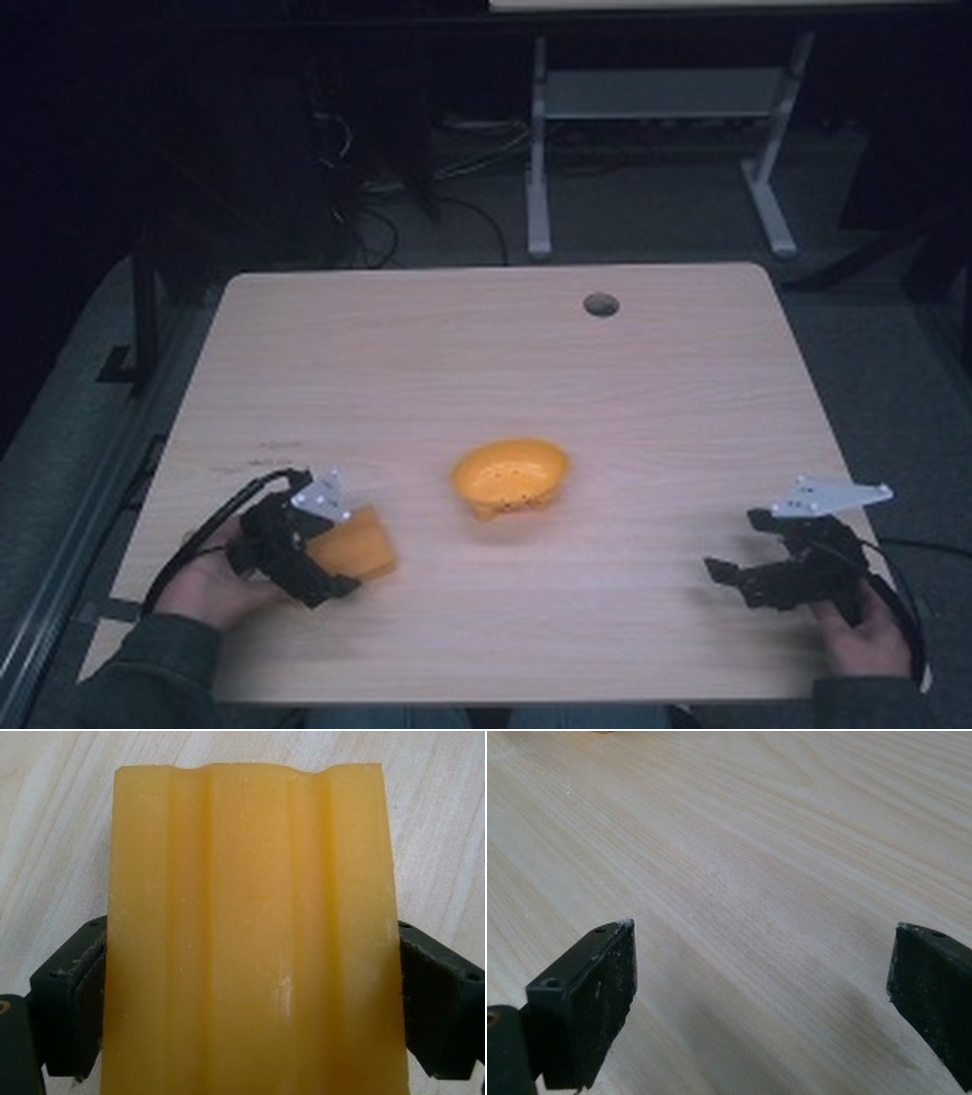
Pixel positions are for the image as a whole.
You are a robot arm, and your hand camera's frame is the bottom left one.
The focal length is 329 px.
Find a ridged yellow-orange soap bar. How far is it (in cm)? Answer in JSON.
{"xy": [251, 919], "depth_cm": 8.1}
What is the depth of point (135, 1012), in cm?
6.8
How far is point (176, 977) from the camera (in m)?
0.069
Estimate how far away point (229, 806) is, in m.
0.085
